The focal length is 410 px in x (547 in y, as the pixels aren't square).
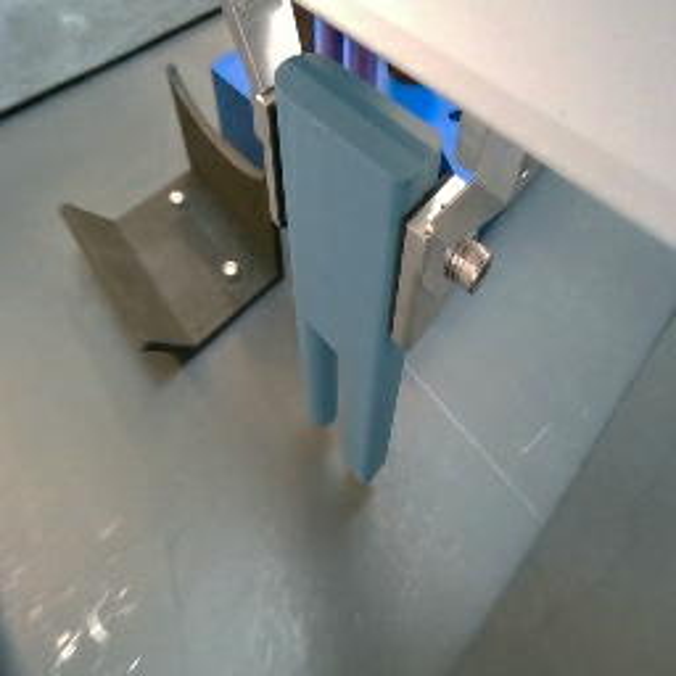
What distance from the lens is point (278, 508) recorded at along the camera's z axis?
0.782 feet

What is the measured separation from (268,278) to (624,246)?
0.930 ft

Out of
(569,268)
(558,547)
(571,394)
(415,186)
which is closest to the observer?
(415,186)

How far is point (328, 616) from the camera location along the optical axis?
0.21 m

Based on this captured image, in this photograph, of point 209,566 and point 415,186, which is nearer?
point 415,186

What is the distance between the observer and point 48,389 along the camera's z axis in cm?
26.9

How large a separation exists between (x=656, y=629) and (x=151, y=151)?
0.42 metres

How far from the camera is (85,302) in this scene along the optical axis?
0.981 feet

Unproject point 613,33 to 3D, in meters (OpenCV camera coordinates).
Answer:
(0.039, -0.031, 0.056)

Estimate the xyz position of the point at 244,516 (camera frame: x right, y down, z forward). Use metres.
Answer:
(-0.049, 0.077, 0.236)

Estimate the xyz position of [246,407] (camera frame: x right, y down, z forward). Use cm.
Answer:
(-5.4, 3.4, 26.5)

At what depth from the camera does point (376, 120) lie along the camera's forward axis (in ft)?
0.36

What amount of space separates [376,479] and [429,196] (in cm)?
16.6

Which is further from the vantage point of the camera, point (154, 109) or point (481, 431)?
point (154, 109)

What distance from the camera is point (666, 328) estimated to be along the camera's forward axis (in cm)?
29.4

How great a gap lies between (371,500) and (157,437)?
0.443 ft

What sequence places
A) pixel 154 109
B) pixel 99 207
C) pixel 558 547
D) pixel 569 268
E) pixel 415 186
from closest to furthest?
pixel 415 186
pixel 558 547
pixel 569 268
pixel 99 207
pixel 154 109

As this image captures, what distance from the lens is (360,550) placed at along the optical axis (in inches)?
9.03

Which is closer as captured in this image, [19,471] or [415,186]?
[415,186]

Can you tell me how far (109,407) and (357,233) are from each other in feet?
0.70

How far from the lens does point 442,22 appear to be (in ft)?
0.24

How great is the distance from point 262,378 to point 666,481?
0.23 m

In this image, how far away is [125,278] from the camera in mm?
276
